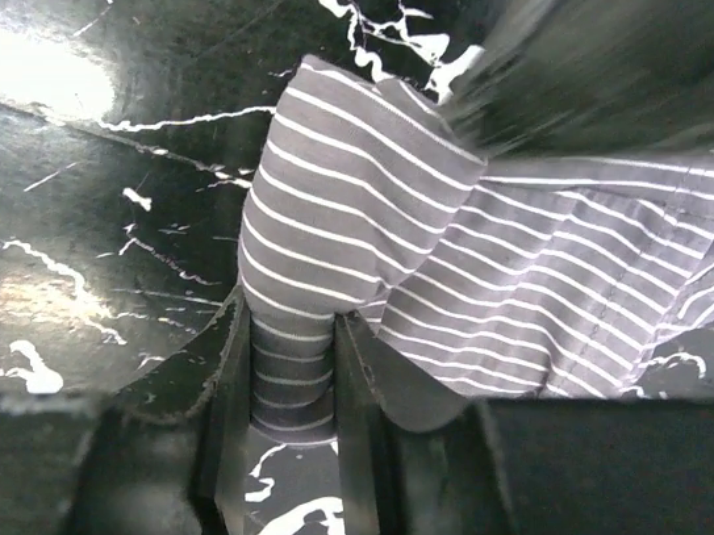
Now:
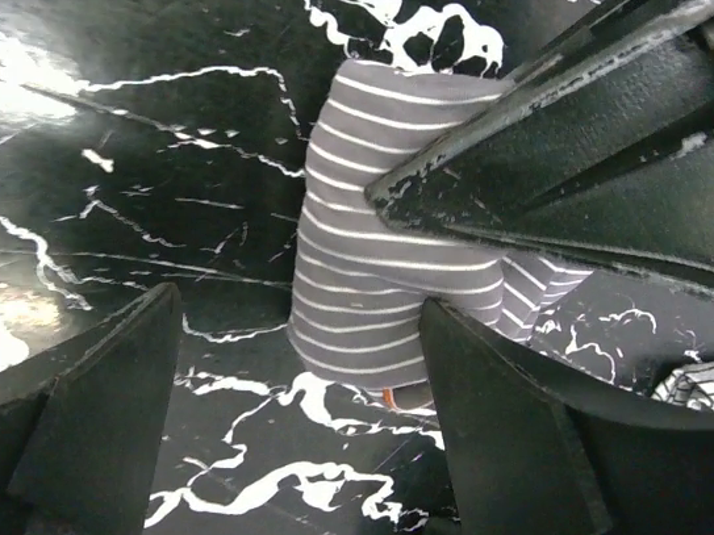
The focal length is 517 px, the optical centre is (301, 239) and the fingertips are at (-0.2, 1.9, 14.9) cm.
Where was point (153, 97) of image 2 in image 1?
[193, 137]
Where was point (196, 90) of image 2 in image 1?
[236, 130]
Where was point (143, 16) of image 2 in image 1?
[187, 57]
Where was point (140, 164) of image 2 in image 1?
[177, 203]
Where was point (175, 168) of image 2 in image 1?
[212, 208]
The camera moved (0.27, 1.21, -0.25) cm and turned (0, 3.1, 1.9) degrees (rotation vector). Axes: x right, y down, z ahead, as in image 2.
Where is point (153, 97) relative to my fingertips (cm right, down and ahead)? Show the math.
Same point in image 1: (193, 137)
Lens distortion: small
With the camera's turn undone = (193, 137) rotated by (0, -3.1, -1.9) degrees = (160, 140)
Shift in y = 140 - 97 = 43 px
Pixels from centre = 140 - 239 = -99 px
Depth = (focal length * move down - pixels from centre * move ahead) / shift = (517 * 1.21 - (-99) * (-0.25)) / 43 = (625.57 - 24.75) / 43 = 600.82 / 43 = 14.0 cm
Right of the camera = (x - centre x) * depth / focal length = (153 - 301) * 14.0 / 517 = -4.0 cm
Down from the camera = (y - centre y) * depth / focal length = (97 - 239) * 14.0 / 517 = -3.8 cm
From the fingertips = (right, down, depth) - fingertips = (-4.0, -3.8, 14.0) - (-0.2, 1.9, 14.9) = (-3.8, -5.7, -0.9) cm
Between the fingers? no
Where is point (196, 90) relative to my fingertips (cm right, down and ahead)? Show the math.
Same point in image 1: (236, 130)
Lens distortion: small
With the camera's turn undone = (236, 130) rotated by (0, -3.1, -1.9) degrees = (204, 132)
Shift in y = 132 - 90 = 42 px
Pixels from centre = 132 - 239 = -107 px
Depth = (focal length * move down - pixels from centre * move ahead) / shift = (517 * 1.21 - (-107) * (-0.25)) / 42 = (625.57 - 26.75) / 42 = 598.82 / 42 = 14.3 cm
Right of the camera = (x - centre x) * depth / focal length = (196 - 301) * 14.3 / 517 = -2.9 cm
Down from the camera = (y - centre y) * depth / focal length = (90 - 239) * 14.3 / 517 = -4.1 cm
From the fingertips = (right, down, depth) - fingertips = (-2.9, -4.1, 14.3) - (-0.2, 1.9, 14.9) = (-2.7, -6.0, -0.6) cm
Between the fingers? no
